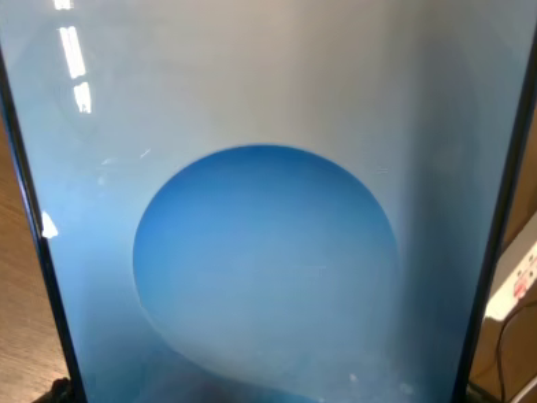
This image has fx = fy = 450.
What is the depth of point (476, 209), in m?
0.077
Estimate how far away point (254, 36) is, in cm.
6.9
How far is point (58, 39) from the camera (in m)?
0.068
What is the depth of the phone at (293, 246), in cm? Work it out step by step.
Physical size ≈ 8.2 cm
Edges: (36, 246), (499, 246)
Size in the image = 499 - 36 = 463 px
Depth = focal length · physical size / size in the image = 450 · 8.2 / 463 = 8.0 cm
